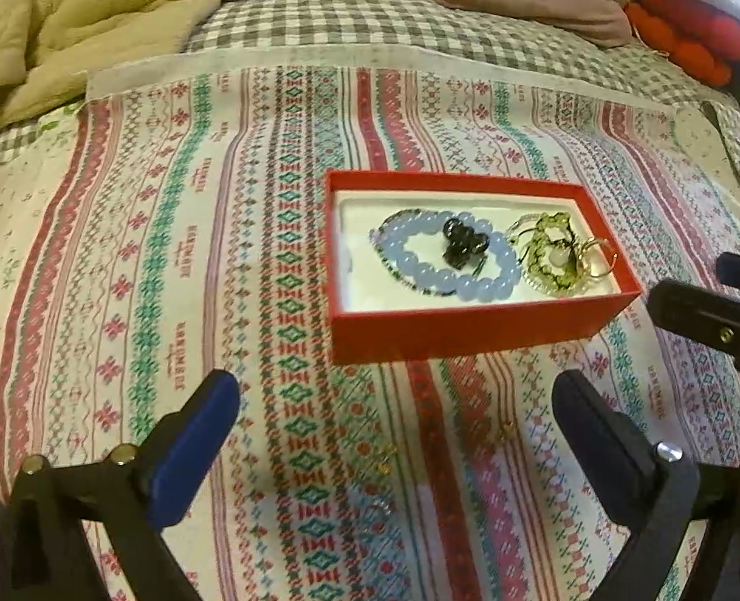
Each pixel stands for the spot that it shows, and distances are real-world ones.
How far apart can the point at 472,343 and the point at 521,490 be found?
9.0cm

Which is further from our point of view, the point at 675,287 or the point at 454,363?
the point at 454,363

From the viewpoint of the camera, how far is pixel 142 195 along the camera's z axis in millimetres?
244

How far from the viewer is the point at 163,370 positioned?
18.6 cm

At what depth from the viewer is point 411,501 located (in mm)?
169

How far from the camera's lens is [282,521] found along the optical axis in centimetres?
15.6

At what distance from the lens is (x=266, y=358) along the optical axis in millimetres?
194

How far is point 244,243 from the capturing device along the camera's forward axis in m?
0.230

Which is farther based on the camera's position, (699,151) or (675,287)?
(699,151)

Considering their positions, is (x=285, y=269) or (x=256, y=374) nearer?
(x=256, y=374)

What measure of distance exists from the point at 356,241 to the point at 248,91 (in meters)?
0.216

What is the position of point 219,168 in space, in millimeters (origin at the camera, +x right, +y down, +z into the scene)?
(-116, -98, 256)

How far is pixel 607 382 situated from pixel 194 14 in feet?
1.832

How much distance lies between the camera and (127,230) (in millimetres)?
228

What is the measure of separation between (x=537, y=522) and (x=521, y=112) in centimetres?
38.6

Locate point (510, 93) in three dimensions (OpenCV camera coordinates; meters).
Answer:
(0.150, -0.222, 0.337)

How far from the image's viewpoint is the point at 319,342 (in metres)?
0.207

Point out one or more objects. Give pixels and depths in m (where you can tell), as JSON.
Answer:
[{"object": "pale blue bead bracelet", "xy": [445, 275]}, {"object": "dark charm", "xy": [463, 242], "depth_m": 0.191}, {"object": "green bead bracelet", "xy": [548, 256]}, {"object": "red jewelry box", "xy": [469, 332], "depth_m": 0.183}]
